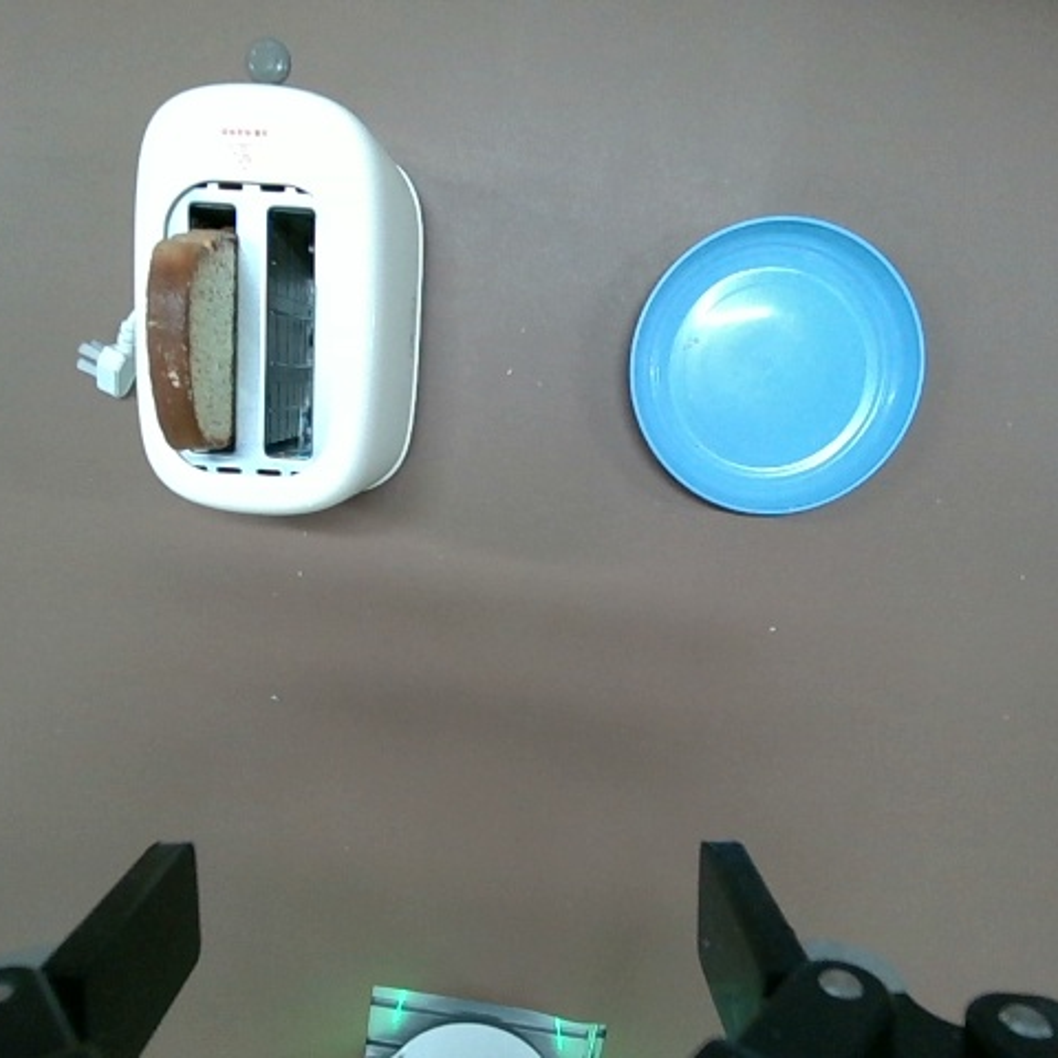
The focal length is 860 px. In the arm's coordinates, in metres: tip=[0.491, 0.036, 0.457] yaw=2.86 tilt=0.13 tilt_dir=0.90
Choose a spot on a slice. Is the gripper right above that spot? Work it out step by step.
Slice: pixel (192, 285)
Where the gripper would land: (523, 488)
Gap right in the picture ≈ -0.142 m
Gap up in the picture ≈ 0.130 m
Picture right, in the arm's axes = (cos(yaw), sin(yaw)) = (cos(2.86), sin(2.86)) = (-0.961, 0.278)
Picture up, in the arm's axes = (-sin(yaw), cos(yaw)) = (-0.278, -0.961)
Move = gap right · picture right + gap up · picture up = -0.142 · (-0.961, 0.278) + 0.130 · (-0.278, -0.961) = (0.100, -0.164) m
Goal = tip + move = (0.491, 0.036) + (0.100, -0.164) = (0.591, -0.128) m
Length of the move = √(0.100² + (-0.164)²) = 0.192 m
Lined up (within 0.02 m)? 0.192 ≥ 0.02, so no
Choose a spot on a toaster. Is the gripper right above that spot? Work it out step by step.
Toaster: pixel (274, 164)
Where the gripper would land: (523, 488)
Gap right in the picture ≈ -0.118 m
Gap up in the picture ≈ 0.193 m
Picture right, in the arm's axes = (cos(yaw), sin(yaw)) = (cos(2.86), sin(2.86)) = (-0.961, 0.278)
Picture up, in the arm's axes = (-sin(yaw), cos(yaw)) = (-0.278, -0.961)
Move = gap right · picture right + gap up · picture up = -0.118 · (-0.961, 0.278) + 0.193 · (-0.278, -0.961) = (0.060, -0.218) m
Goal = tip + move = (0.491, 0.036) + (0.060, -0.218) = (0.551, -0.182) m
Length of the move = √(0.060² + (-0.218)²) = 0.226 m
Lined up (within 0.02 m)? 0.226 ≥ 0.02, so no
